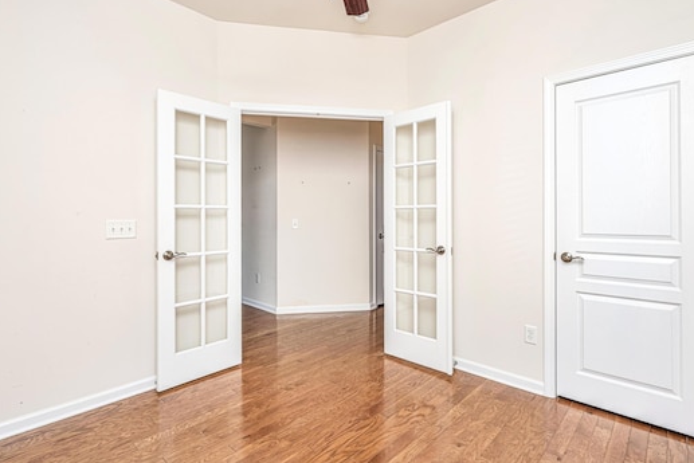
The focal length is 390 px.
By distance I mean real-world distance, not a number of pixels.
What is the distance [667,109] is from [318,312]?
3.71 metres

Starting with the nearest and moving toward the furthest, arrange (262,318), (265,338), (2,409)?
(2,409) < (265,338) < (262,318)

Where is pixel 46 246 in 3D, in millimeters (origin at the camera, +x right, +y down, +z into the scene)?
(-1710, 86, 2241)

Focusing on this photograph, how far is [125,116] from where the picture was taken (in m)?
2.57

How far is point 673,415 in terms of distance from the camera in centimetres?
201

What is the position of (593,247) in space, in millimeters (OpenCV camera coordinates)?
(1497, 99, 2304)

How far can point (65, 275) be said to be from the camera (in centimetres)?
231

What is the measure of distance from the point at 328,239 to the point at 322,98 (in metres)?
1.93

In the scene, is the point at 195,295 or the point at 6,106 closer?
the point at 6,106

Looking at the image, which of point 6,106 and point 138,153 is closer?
point 6,106

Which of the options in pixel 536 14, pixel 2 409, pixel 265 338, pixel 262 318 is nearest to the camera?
pixel 2 409

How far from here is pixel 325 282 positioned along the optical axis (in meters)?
4.72

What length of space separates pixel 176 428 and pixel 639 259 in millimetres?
2756

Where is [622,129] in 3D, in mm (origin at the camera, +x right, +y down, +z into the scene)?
(1578, -583, 2187)

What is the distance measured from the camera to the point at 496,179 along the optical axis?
276 centimetres

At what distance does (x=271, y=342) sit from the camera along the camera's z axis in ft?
11.8

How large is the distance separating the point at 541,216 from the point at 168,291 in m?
2.55

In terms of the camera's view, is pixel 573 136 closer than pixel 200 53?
Yes

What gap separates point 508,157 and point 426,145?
0.65 meters

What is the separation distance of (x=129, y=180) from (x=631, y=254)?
312 cm

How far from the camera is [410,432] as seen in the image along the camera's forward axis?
2.06 metres

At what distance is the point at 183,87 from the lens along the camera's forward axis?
2.88 m

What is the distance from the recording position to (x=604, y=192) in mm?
2254
